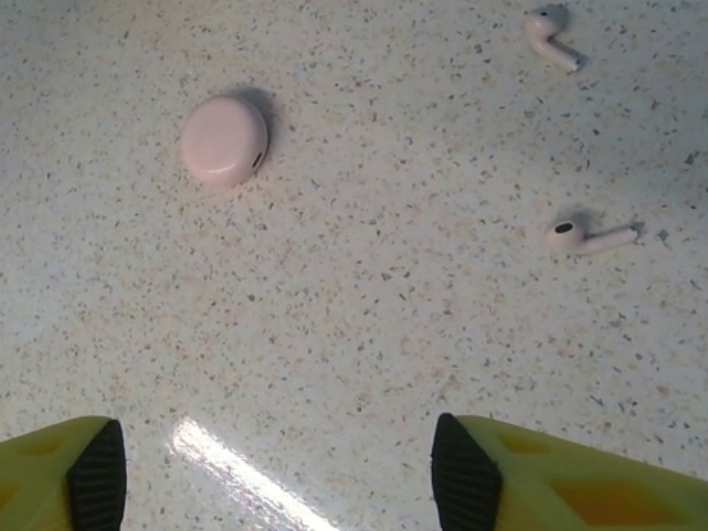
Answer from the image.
Which way should I jog the tool to line it up with the closed pink case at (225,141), left or right?
left
How much more must the gripper move forward for its fingers to be level with the closed pink case? Give it in inches.
8.9
